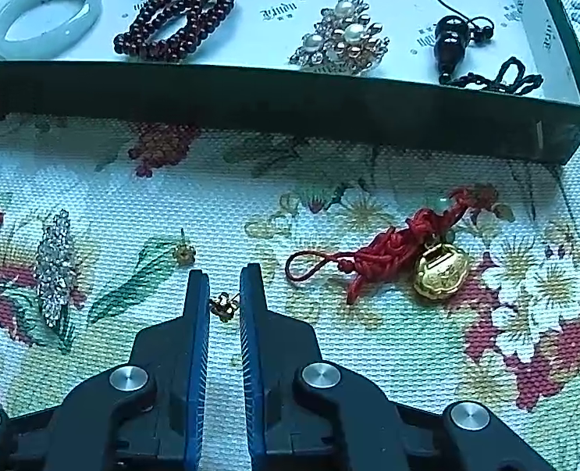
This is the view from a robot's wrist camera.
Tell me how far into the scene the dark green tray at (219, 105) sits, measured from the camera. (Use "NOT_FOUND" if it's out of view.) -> 172 mm
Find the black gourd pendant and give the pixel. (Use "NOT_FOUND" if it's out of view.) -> (453, 40)
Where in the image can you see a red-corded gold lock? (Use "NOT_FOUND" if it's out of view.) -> (407, 255)
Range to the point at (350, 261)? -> 154 mm
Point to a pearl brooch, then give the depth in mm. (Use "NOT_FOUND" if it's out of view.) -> (341, 40), 186 mm
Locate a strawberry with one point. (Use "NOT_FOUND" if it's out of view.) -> NOT_FOUND
